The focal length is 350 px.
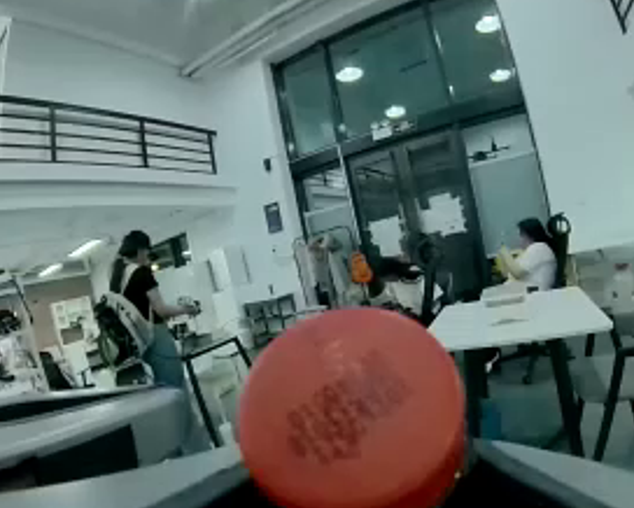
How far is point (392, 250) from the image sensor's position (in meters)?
4.67

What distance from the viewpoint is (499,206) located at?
389.2cm

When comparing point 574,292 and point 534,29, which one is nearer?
point 574,292

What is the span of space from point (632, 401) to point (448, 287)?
1.61 m

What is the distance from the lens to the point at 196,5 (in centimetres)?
442.0

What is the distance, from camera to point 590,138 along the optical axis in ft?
9.92

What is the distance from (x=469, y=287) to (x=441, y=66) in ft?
9.64

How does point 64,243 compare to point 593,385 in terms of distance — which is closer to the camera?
point 593,385

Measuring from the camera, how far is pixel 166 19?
4.52 m

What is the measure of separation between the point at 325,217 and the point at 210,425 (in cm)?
352.1

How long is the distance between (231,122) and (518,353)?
17.055 ft

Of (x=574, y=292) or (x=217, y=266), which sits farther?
(x=217, y=266)

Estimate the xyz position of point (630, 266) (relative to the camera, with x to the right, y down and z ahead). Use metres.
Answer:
(2.956, 0.095, 2.536)

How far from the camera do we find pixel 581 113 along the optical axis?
3049mm

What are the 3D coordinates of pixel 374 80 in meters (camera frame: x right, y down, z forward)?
(0.732, -2.457, 4.663)

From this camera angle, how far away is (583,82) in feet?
9.80

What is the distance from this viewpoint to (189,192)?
509.6cm
